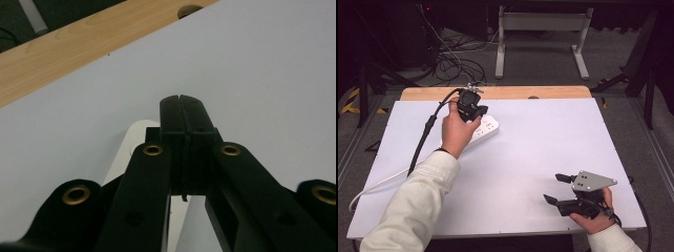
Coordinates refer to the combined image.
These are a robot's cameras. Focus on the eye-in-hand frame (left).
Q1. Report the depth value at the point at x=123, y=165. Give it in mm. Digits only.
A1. 180

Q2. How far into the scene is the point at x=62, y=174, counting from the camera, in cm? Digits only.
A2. 20.4

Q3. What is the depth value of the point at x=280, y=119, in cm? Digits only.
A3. 24.3

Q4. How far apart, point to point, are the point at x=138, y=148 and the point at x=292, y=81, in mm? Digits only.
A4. 251

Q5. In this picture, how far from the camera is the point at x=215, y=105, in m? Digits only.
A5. 0.246

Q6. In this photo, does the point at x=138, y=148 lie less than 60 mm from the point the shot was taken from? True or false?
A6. false

